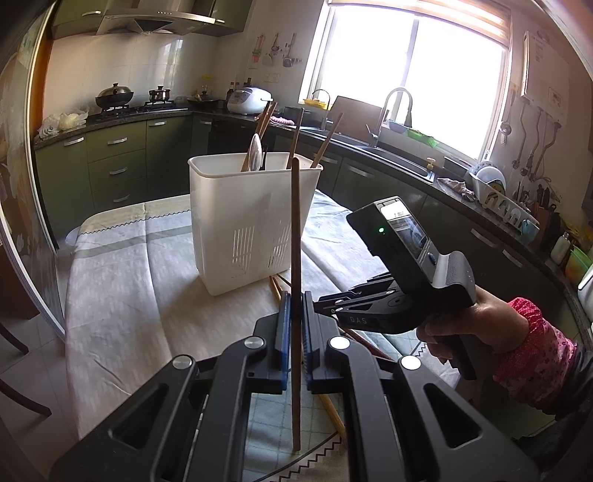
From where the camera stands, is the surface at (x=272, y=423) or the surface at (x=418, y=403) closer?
surface at (x=418, y=403)
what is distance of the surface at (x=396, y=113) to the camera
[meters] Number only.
1.255
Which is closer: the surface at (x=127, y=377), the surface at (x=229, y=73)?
surface at (x=127, y=377)
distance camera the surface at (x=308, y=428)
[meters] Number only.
0.160
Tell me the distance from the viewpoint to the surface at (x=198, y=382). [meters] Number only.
0.062
